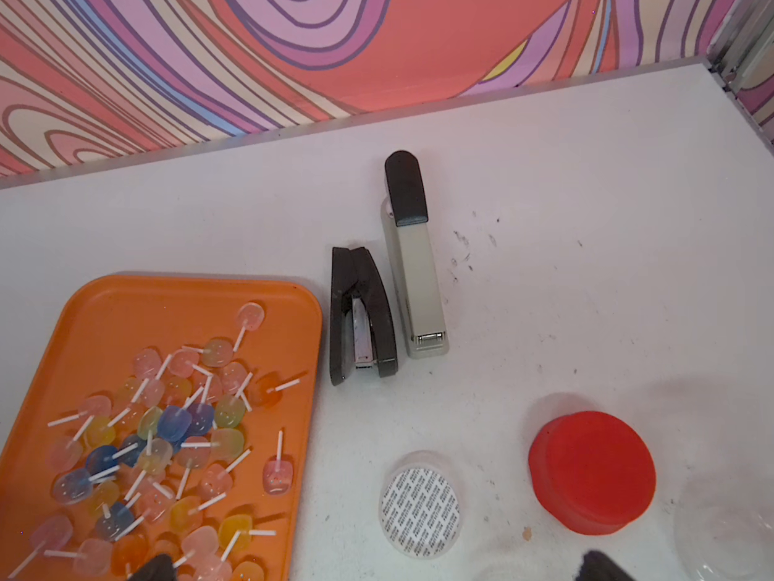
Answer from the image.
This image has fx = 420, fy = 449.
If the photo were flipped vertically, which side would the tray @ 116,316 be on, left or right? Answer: left
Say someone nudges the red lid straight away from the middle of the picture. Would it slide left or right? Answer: right
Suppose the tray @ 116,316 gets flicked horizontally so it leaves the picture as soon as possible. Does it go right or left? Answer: left
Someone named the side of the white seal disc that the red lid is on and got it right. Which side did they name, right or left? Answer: right
